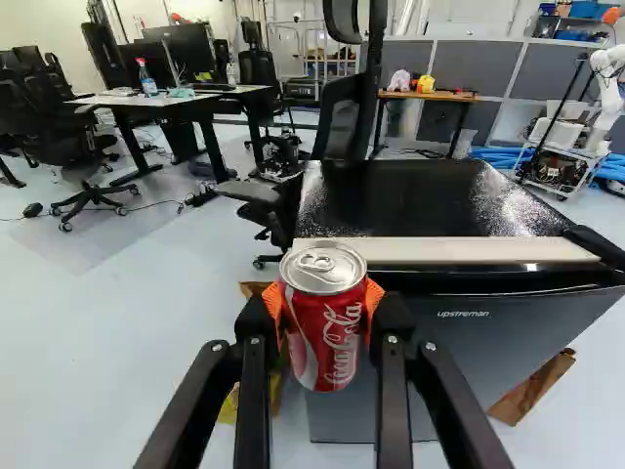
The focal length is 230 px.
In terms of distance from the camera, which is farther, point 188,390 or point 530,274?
point 530,274

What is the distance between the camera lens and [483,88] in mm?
2473

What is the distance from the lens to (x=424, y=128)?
9.400 ft

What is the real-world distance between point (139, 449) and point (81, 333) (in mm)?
674

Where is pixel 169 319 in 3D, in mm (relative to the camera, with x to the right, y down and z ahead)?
(-748, 368, 1143)

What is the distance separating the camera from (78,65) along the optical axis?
389.7 centimetres

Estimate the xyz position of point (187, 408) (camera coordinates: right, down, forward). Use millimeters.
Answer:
(-54, 66, 93)

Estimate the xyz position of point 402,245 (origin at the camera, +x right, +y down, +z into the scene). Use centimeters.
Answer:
(11.9, 0.3, 34.6)

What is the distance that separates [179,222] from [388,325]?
204.9 centimetres

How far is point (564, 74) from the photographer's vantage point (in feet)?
7.085

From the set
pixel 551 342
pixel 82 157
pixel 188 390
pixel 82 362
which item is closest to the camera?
pixel 188 390

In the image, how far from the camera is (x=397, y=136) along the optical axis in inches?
120.34

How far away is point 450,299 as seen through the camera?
1.000 ft

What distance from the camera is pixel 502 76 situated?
235.6cm

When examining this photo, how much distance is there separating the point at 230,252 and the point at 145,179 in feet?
5.819

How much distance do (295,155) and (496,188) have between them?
212.8cm

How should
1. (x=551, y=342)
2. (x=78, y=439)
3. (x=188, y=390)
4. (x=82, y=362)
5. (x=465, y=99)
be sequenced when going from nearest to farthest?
1. (x=188, y=390)
2. (x=551, y=342)
3. (x=78, y=439)
4. (x=82, y=362)
5. (x=465, y=99)

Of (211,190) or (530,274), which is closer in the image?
(530,274)

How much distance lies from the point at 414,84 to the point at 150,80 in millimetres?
2536

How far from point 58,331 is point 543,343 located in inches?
70.52

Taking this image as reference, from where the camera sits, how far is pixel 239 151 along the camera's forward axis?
3.140 metres

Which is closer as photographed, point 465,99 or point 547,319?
point 547,319

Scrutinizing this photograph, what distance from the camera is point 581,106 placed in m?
1.957
